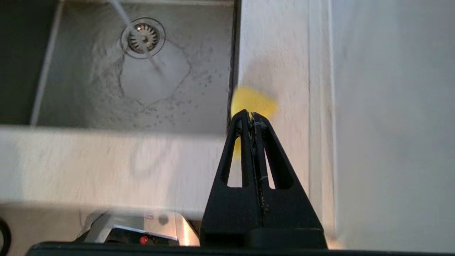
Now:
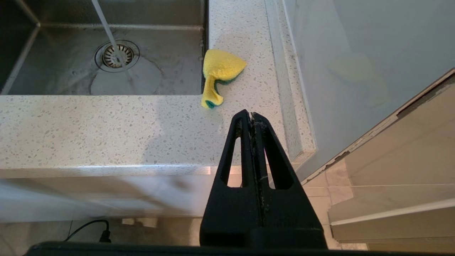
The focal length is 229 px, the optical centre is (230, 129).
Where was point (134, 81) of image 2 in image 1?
[161, 69]
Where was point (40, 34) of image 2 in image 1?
[66, 11]
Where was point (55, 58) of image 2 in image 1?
[83, 40]
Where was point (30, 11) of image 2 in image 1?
out of view
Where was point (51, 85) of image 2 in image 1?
[82, 71]
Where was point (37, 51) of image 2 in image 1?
[65, 31]
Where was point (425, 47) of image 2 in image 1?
out of view
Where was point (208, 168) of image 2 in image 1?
hidden
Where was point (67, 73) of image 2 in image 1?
[96, 57]
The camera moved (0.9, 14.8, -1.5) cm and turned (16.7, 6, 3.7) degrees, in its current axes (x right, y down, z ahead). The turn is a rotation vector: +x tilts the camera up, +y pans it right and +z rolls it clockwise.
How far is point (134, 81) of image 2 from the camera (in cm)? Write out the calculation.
Match in image 1: (161, 69)
Lens distortion: small
With the camera's turn undone = (161, 69) rotated by (-16.7, -6, -3.7) degrees = (135, 141)
Shift in y = 141 - 81 = 60 px
Pixels from centre = 141 - 129 = 12 px
Depth = (focal length * move down - pixels from centre * move ahead) / shift = (229 * 14.8 - 12 * (-1.5)) / 60 = (3389.2 - (-18)) / 60 = 3407.2 / 60 = 56.8 cm
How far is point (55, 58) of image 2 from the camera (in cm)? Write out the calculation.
Match in image 1: (83, 40)
Lens distortion: small
With the camera's turn undone = (83, 40) rotated by (-16.7, -6, -3.7) degrees = (54, 117)
Shift in y = 117 - 58 = 59 px
Pixels from centre = 117 - 129 = -12 px
Depth = (focal length * move down - pixels from centre * move ahead) / shift = (229 * 14.8 - (-12) * (-1.5)) / 59 = (3389.2 - 18) / 59 = 3371.2 / 59 = 57.1 cm
